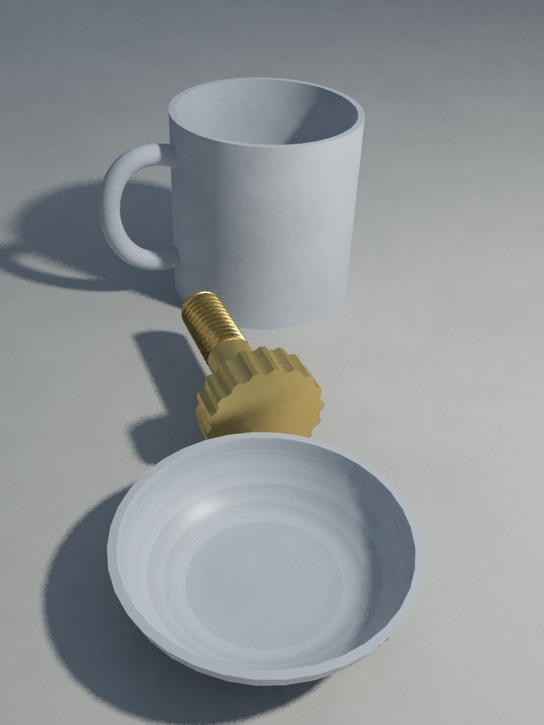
<question>Checking: how far is the bolt at (247, 379) from my camera right now in inches?</question>
<answer>11.8 inches</answer>
<question>What's the z-distance of the mug at (253, 197) from the camera in inches?</question>
<answer>14.3 inches</answer>
<question>Looking at this photo, what's the depth of the bowl at (265, 558) in inches?</question>
<answer>11.3 inches</answer>
<question>Is the surface at (127, 24) at less than 10 inches from the camera?</question>
<answer>no</answer>
<question>How far does the surface at (424, 431) lie from the point of view of this shot in inches?</question>
<answer>13.8 inches</answer>
<question>Which of the surface at (157, 147) and the surface at (98, 544) is at the front, depth-wise?</question>
<answer>the surface at (98, 544)</answer>
<question>From this vantage point, how far off is the surface at (200, 588) in inches?</question>
<answer>10.9 inches</answer>
<question>Give the depth of the surface at (352, 485) relative to the camera. In inches, please.</question>
<answer>11.7 inches</answer>
